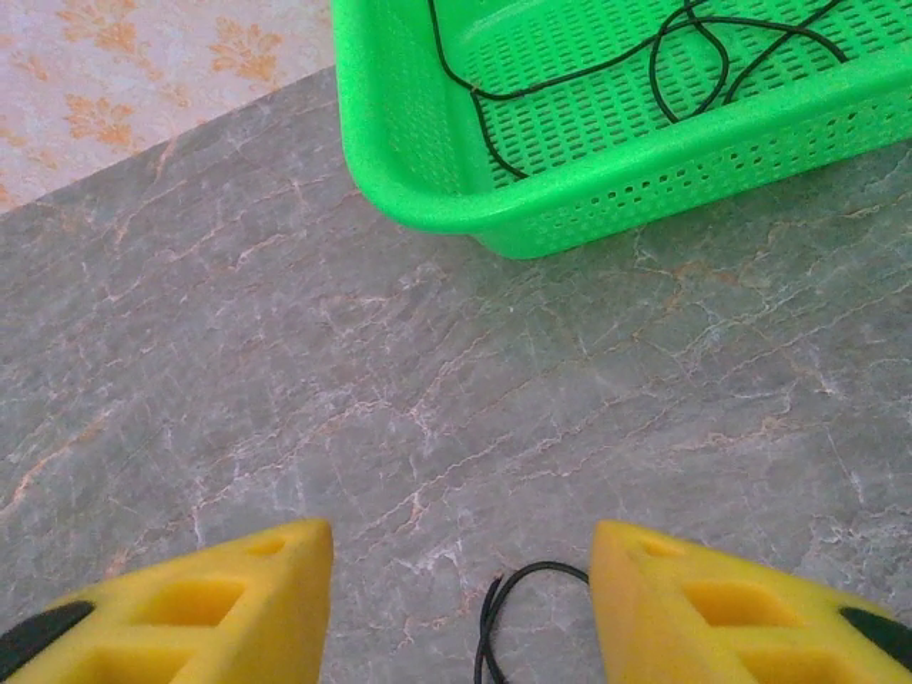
(1) If I'm looking through this camera, how far away is the green basket at (613, 167)? Roughly is fine.
Solution: Around 197 millimeters
(2) lateral/vertical alignment correction for the green basket at (613, 167)
Roughly is fine.
Solution: 53 millimeters to the right / 41 millimeters up
